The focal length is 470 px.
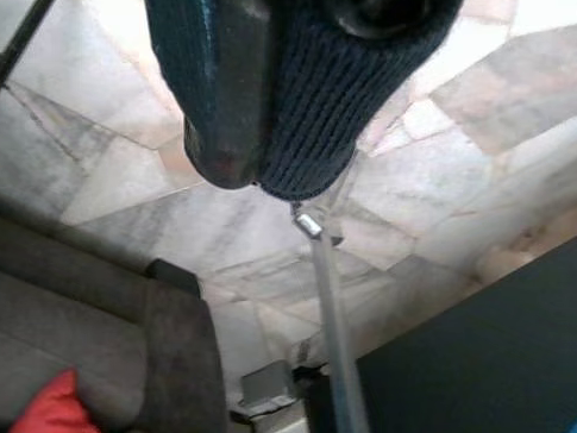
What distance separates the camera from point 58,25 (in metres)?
0.697

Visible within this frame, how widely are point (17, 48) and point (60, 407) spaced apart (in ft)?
1.688

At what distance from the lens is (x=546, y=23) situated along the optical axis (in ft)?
2.729

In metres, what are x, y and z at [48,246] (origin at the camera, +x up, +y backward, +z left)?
(-0.057, -0.861, 0.452)

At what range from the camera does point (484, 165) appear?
1041 millimetres

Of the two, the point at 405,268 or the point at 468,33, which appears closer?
the point at 468,33

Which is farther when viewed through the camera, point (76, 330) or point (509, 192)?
point (509, 192)

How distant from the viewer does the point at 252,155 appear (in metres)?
0.074

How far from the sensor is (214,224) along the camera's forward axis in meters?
1.041

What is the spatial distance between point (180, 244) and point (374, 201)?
444 millimetres

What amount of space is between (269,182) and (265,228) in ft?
3.249

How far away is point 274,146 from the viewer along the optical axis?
0.237 feet

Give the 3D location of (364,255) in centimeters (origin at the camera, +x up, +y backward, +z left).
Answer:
(-9.6, -119.8, -18.7)

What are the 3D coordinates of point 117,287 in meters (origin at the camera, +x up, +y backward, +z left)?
(-0.141, -0.923, 0.341)

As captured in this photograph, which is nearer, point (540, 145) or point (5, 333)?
point (5, 333)

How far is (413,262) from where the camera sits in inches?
49.06

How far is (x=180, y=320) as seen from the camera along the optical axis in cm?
99.0

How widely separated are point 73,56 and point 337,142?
790mm

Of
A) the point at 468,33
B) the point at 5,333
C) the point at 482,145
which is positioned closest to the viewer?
the point at 5,333

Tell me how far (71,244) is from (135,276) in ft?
0.554

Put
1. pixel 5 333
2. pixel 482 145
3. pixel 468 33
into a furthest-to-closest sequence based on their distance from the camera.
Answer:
pixel 482 145 → pixel 468 33 → pixel 5 333

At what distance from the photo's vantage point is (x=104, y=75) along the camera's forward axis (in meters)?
0.765

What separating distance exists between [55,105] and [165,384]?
0.539 m
